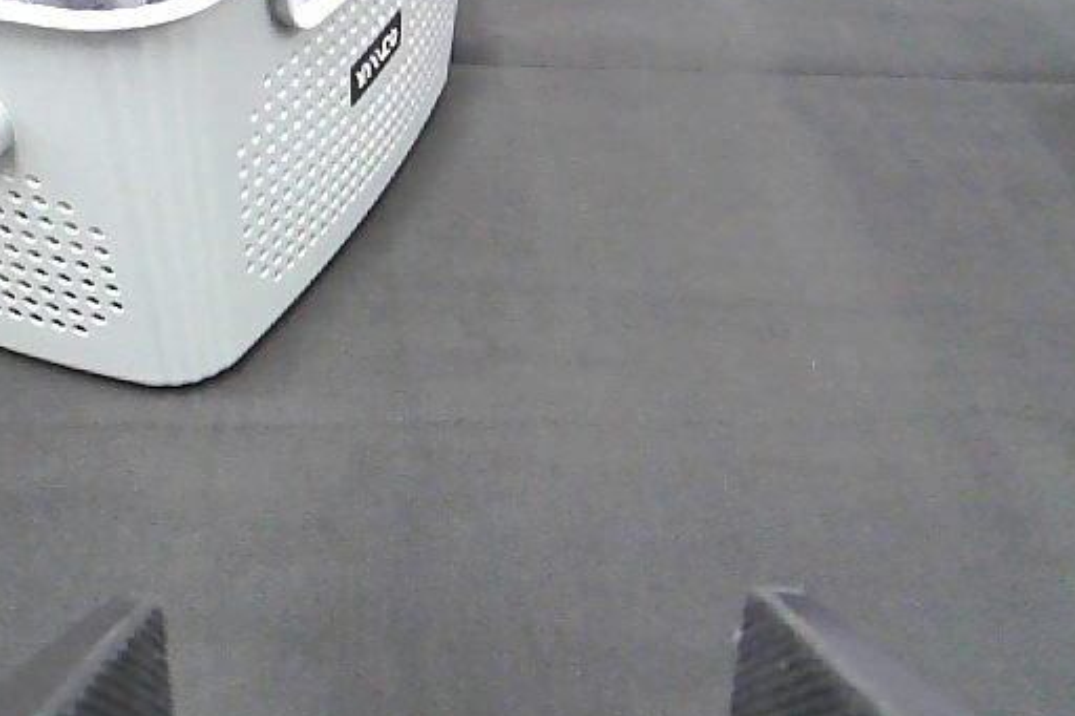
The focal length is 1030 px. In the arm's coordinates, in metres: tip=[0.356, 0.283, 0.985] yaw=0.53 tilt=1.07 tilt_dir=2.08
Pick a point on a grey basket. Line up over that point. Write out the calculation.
Grey basket: pixel (162, 213)
Where the gripper would land: below the image
Error right in the image ~ -0.100 m
Error up in the image ~ 0.258 m
Image right, in the arm's axes = (cos(yaw), sin(yaw)) = (cos(0.53), sin(0.53)) = (0.863, 0.506)
Image up, in the arm's axes = (-sin(yaw), cos(yaw)) = (-0.506, 0.863)
Move = error right * image right + error up * image up = -0.100 * (0.863, 0.506) + 0.258 * (-0.506, 0.863) = (-0.217, 0.172) m
Goal = tip + move = (0.356, 0.283) + (-0.217, 0.172) = (0.139, 0.455) m
Distance to move = sqrt((-0.217)**2 + 0.172**2) = 0.277 m
Lined up before moving (within 0.02 m)? 0.277 >= 0.02, so no
